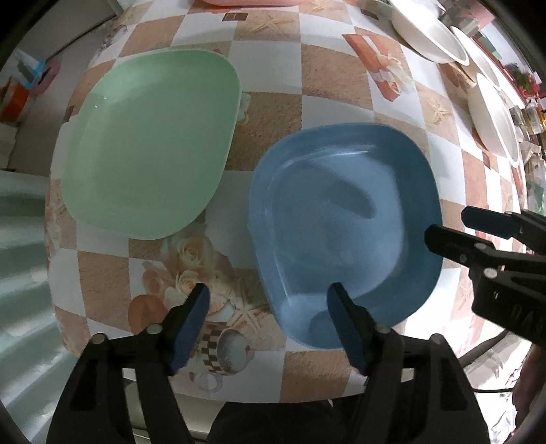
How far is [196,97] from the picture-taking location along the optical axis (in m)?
0.118

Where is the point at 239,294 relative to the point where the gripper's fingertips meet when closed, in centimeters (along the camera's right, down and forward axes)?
(-1.9, 0.7, 0.6)

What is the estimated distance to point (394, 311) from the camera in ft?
0.413

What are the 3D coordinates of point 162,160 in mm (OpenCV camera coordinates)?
(-70, -49, 122)

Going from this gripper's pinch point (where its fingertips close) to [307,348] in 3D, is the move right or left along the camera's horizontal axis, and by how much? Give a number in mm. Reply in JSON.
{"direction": "right", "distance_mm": 30}

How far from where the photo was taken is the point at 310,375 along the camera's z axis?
0.141m

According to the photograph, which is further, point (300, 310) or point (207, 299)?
point (300, 310)

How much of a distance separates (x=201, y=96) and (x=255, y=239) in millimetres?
106

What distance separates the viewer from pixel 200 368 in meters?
0.137

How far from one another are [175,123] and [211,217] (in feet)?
0.233

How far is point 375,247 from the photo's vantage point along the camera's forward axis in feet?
0.452

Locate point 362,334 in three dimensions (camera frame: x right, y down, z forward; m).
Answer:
(0.038, 0.040, 0.071)

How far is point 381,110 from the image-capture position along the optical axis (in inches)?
5.26

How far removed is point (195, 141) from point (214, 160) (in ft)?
0.086

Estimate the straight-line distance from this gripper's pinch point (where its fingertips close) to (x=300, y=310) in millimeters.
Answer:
28

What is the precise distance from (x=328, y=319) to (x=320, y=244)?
0.172 feet

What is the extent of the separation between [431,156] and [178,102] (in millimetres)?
214

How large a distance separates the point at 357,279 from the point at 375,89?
0.526ft

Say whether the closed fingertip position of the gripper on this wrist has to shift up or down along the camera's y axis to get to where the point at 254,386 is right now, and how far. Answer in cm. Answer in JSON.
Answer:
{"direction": "down", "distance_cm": 9.2}

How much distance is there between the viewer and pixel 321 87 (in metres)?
0.130

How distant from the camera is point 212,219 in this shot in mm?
133

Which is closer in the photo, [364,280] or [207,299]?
[207,299]

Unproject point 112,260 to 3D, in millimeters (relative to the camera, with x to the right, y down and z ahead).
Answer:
(-121, 21, 129)

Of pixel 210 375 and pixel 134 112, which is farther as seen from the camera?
pixel 210 375

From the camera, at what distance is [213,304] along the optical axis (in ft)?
0.445
